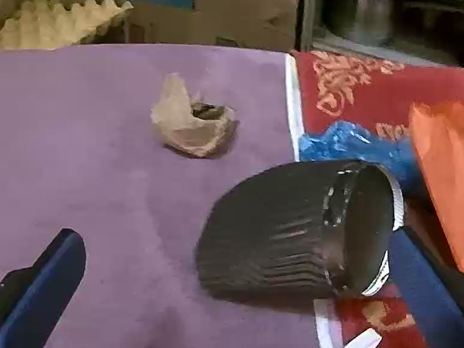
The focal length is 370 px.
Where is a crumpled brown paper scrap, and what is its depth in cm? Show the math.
Location: (193, 119)
Opposite edges: (171, 148), (203, 103)
Size in pixels = √((203 − 171)² + (148 − 103)²) = 55 px
Real size ≈ 3.8 cm
Distance = focal length × real size / size in pixels = 370 × 3.8 / 55 = 25.6 cm
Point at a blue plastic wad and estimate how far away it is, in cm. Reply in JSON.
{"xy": [354, 144], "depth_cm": 22.0}
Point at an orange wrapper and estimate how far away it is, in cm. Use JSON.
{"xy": [461, 207], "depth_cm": 17.5}
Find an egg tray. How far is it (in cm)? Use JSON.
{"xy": [42, 23], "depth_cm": 60.1}
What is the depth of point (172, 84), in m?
0.250
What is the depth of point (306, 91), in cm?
32.4
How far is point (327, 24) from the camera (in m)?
0.842
